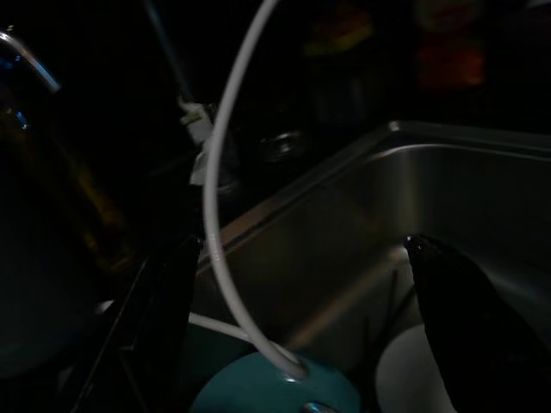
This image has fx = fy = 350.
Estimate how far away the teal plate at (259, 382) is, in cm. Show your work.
Physical size: about 16.6 cm
Edge pixels: (207, 382), (349, 382)
Apparent size = 349 - 207 = 142 px
Distance from the camera = focal length * physical size / apparent size = 350 * 16.6 / 142 = 40.9 cm
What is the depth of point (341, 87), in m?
0.472
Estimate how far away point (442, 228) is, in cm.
49.3
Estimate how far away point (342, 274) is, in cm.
49.4
